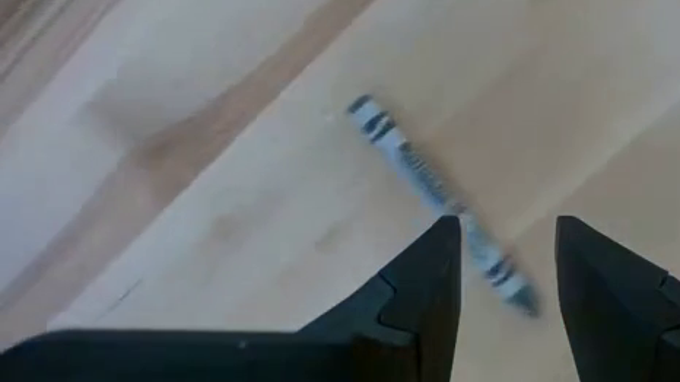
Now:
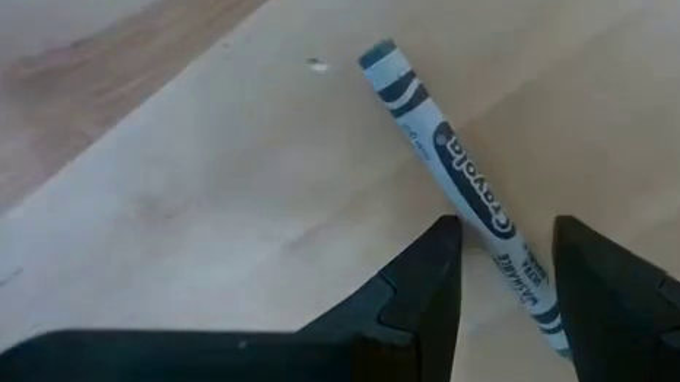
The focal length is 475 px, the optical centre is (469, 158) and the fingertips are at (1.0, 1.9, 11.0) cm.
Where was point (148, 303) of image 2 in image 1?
[223, 300]
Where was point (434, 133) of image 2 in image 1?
[398, 149]
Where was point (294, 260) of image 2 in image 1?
[320, 256]
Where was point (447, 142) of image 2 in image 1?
[408, 154]
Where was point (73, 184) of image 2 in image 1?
[175, 216]
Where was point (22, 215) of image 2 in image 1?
[144, 241]
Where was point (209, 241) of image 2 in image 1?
[262, 247]
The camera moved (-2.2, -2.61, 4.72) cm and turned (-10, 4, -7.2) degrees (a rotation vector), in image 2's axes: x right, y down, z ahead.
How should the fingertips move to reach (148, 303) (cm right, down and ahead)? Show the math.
Match in image 1: (223, 300)
Lens distortion: small
Corrected for the turn = (223, 300) rotated by (10, -4, 7.2) degrees = (177, 184)
Parallax in y = 184 - 303 = -119 px
Pixels from centre = 184 - 158 = 26 px
Depth = (focal length * move down - pixels from centre * move ahead) / parallax = (475 * (-2.61) - 26 * 4.72) / (-119) = (-1239.75 - 122.72) / (-119) = -1362.47 / (-119) = 11.4 cm
Right of the camera = (x - centre x) * depth / focal length = (148 - 469) * 11.4 / 475 = -7.7 cm
Down from the camera = (y - centre y) * depth / focal length = (303 - 158) * 11.4 / 475 = 3.5 cm
From the fingertips = (right, down, depth) - fingertips = (-7.7, 3.5, 11.4) - (1.0, 1.9, 11.0) = (-8.7, 1.6, 0.4) cm
Would closing now pinch that exact spot? no
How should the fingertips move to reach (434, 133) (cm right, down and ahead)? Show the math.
Match in image 1: (398, 149)
Lens distortion: small
Corrected for the turn = (398, 149) rotated by (10, -4, 7.2) degrees = (369, 53)
Parallax in y = 53 - 133 = -80 px
Pixels from centre = 53 - 158 = -105 px
Depth = (focal length * move down - pixels from centre * move ahead) / parallax = (475 * (-2.61) - (-105) * 4.72) / (-80) = (-1239.75 - (-495.6)) / (-80) = -744.15 / (-80) = 9.3 cm
Right of the camera = (x - centre x) * depth / focal length = (434 - 469) * 9.3 / 475 = -0.7 cm
Down from the camera = (y - centre y) * depth / focal length = (133 - 158) * 9.3 / 475 = -0.5 cm
From the fingertips = (right, down, depth) - fingertips = (-0.7, -0.5, 9.3) - (1.0, 1.9, 11.0) = (-1.7, -2.4, -1.7) cm
Would closing now pinch that exact spot? no
